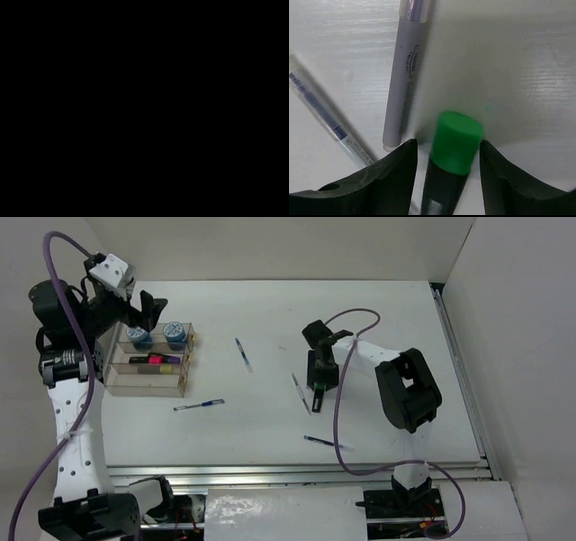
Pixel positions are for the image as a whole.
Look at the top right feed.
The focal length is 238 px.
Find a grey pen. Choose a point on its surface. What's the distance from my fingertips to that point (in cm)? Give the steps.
Where the fingertips would meet: pixel (447, 145), depth ≈ 14.9 cm
Grey pen: pixel (404, 80), depth ≈ 12.1 cm
Ahead = object depth - fingertip depth = 12.1 - 14.9 = -2.8 cm
Right of the fingertips ≈ -2.1 cm
Down from the fingertips ≈ -3.7 cm
Total distance = sqrt(ahead^2 + right^2 + down^2) = sqrt((-2.8)^2 + (-2.1)^2 + (-3.7)^2) = 5.1 cm
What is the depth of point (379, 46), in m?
0.12
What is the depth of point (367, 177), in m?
0.09
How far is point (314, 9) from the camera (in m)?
0.11
